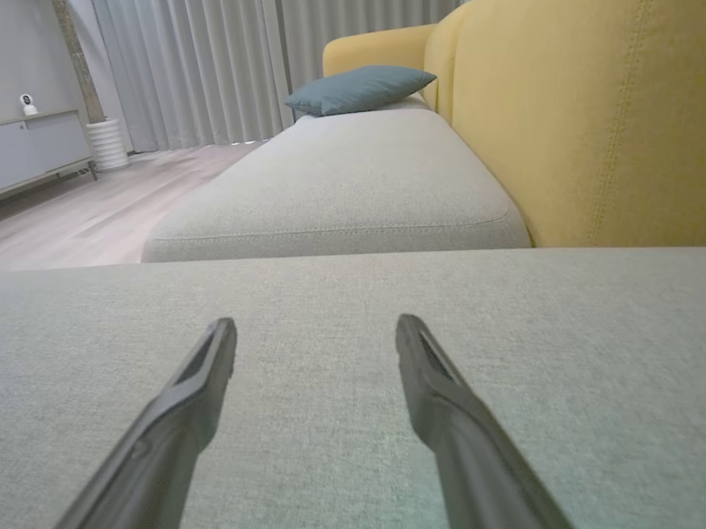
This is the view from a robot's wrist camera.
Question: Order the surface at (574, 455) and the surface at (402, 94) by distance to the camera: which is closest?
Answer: the surface at (574, 455)

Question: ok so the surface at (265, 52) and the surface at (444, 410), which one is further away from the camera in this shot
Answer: the surface at (265, 52)

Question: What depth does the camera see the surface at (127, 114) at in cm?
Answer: about 369.1 cm

